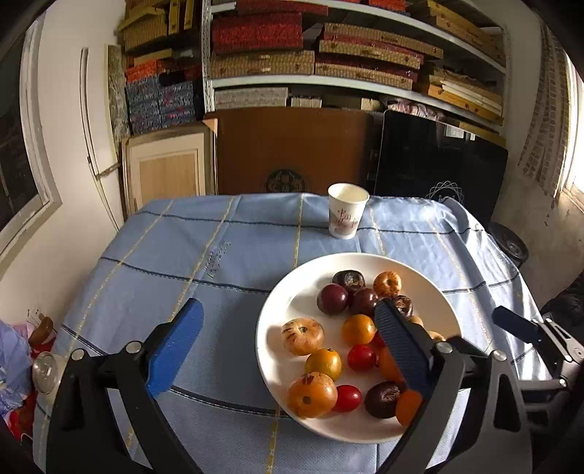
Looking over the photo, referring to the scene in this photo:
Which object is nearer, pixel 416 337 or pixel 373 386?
pixel 416 337

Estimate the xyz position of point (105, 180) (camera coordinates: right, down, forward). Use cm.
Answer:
(-112.5, -36.8, 100.4)

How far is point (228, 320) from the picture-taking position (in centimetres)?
27.4

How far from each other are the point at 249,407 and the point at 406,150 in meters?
1.214

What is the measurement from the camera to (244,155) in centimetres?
114.0

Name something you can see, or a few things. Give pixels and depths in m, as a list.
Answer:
- paper cup [347,215]: 0.375 m
- blue tablecloth [219,255]: 0.370 m

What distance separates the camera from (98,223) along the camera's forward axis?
1.002 meters

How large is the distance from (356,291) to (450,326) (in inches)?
5.72

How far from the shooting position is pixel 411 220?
0.464 m

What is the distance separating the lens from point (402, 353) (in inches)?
3.12

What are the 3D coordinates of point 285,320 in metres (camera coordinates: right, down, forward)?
(-0.004, 0.096, 0.260)

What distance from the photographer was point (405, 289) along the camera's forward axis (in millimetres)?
294

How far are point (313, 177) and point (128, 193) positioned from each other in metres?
1.155

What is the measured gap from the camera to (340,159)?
113.0 centimetres

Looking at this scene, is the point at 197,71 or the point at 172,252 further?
the point at 197,71

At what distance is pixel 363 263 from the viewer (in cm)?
32.1

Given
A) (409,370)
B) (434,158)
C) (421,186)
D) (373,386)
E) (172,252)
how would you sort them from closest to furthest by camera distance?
(409,370), (373,386), (172,252), (434,158), (421,186)

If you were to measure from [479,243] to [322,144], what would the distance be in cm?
91.5
